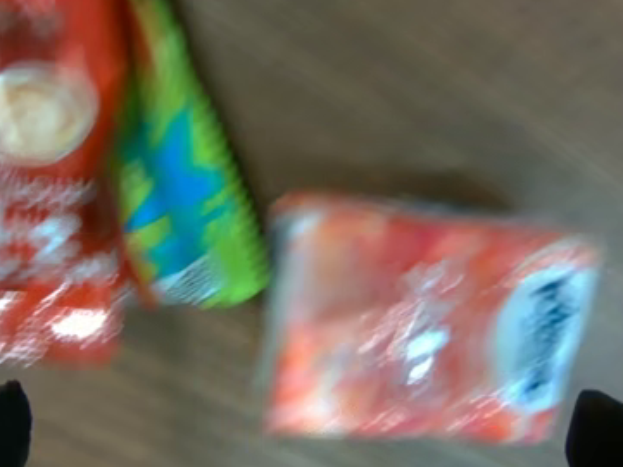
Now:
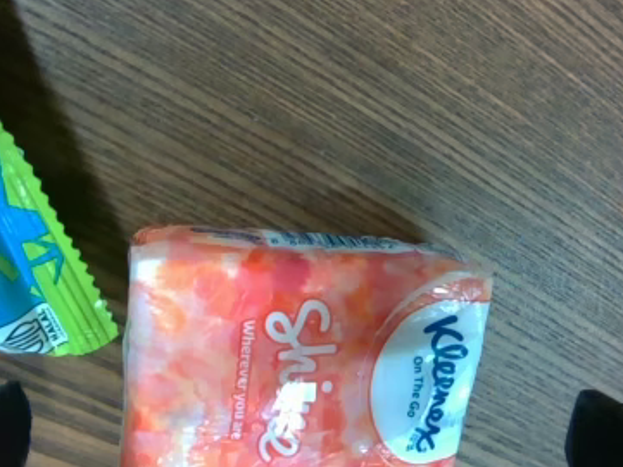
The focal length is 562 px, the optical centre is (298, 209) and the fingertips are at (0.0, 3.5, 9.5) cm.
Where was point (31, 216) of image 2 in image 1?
[210, 176]
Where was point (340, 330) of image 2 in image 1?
[464, 287]
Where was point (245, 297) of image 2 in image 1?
[387, 254]
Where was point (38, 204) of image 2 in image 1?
[217, 166]
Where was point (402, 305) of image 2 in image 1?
[518, 268]
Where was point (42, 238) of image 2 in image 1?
[214, 197]
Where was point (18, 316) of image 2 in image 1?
[184, 265]
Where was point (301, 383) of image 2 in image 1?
[430, 333]
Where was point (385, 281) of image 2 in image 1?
[502, 247]
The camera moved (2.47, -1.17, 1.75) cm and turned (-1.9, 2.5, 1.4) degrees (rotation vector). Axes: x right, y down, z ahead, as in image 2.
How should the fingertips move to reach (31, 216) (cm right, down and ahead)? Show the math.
Same point in image 1: (210, 176)
Lens distortion: small
Corrected for the turn = (210, 176) rotated by (1.9, -2.5, -1.4) degrees = (183, 159)
Disparity in x = 183 - 31 = 152 px
Pixels from centre = 183 - 298 = -115 px
Depth = (focal length * move right - pixels from centre * move ahead) / disparity = (562 * 2.47 - (-115) * 1.75) / 152 = (1388.14 - (-201.25)) / 152 = 1589.39 / 152 = 10.5 cm
Right of the camera = (x - centre x) * depth / focal length = (31 - 298) * 10.5 / 562 = -5.0 cm
Down from the camera = (y - centre y) * depth / focal length = (216 - 209) * 10.5 / 562 = 0.1 cm
From the fingertips = (right, down, depth) - fingertips = (-5.0, 0.1, 10.5) - (0.0, 3.5, 9.5) = (-5.0, -3.4, 1.0) cm
Between the fingers? no
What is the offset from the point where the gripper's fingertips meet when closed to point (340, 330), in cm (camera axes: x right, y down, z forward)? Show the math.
Same point in image 1: (464, 287)
Lens distortion: small
Corrected for the turn = (464, 287) rotated by (1.9, -2.5, -1.4) degrees = (439, 264)
Disparity in x = 439 - 340 = 99 px
Pixels from centre = 439 - 298 = 141 px
Depth = (focal length * move right - pixels from centre * move ahead) / disparity = (562 * 2.47 - 141 * 1.75) / 99 = (1388.14 - 246.75) / 99 = 1141.39 / 99 = 11.5 cm
Right of the camera = (x - centre x) * depth / focal length = (340 - 298) * 11.5 / 562 = 0.9 cm
Down from the camera = (y - centre y) * depth / focal length = (330 - 209) * 11.5 / 562 = 2.5 cm
From the fingertips = (right, down, depth) - fingertips = (0.9, 2.5, 11.5) - (0.0, 3.5, 9.5) = (0.9, -1.0, 2.0) cm
Between the fingers? no
